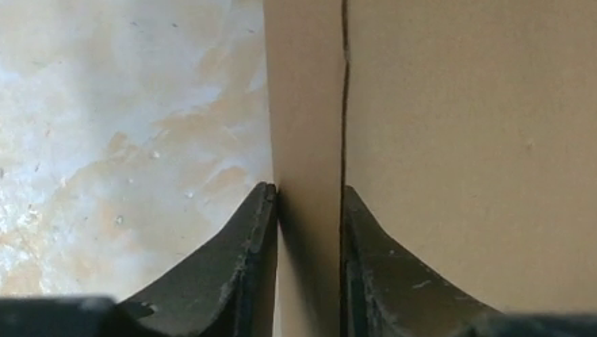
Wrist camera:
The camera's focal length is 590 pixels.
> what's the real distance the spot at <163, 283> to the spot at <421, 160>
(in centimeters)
It comes to 12.5 centimeters.
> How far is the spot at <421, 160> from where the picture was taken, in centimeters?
The spot at <421, 160> sits about 19.5 centimeters away.
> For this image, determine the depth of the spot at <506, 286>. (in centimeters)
It's roughly 21.3 centimeters from the lens.
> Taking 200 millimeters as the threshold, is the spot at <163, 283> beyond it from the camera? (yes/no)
No
